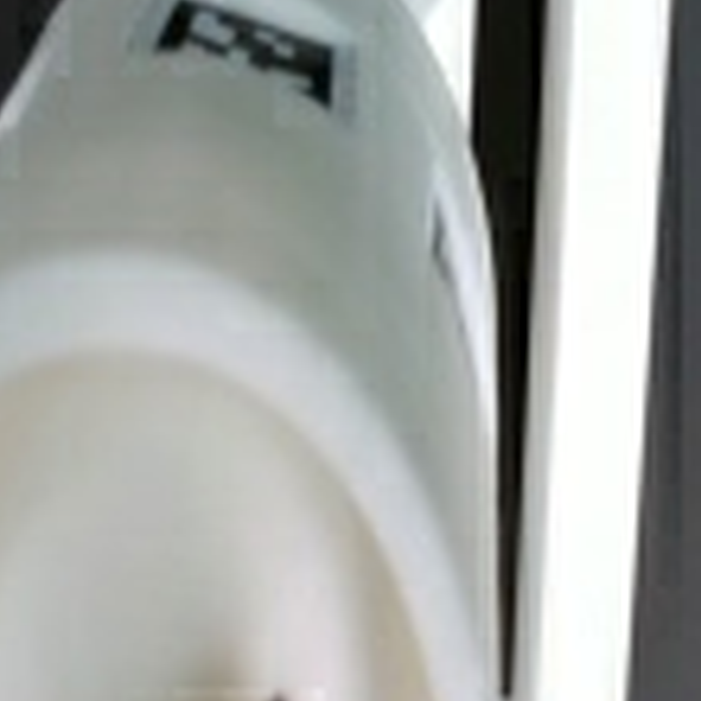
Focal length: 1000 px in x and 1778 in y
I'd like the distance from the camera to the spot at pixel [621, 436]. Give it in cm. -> ~21.0 centimetres
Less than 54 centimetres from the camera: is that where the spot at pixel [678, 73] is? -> yes
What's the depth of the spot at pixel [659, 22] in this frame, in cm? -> ~19.6 centimetres
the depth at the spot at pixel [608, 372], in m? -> ~0.208 metres
